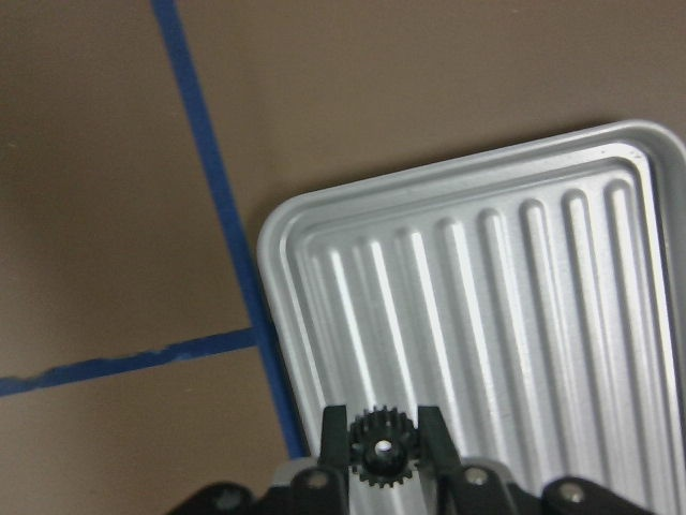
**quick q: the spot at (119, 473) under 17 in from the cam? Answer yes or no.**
Yes

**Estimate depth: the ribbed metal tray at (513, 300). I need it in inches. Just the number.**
9.6

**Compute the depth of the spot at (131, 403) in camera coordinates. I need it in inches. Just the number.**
10.1

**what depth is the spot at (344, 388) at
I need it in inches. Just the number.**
9.9

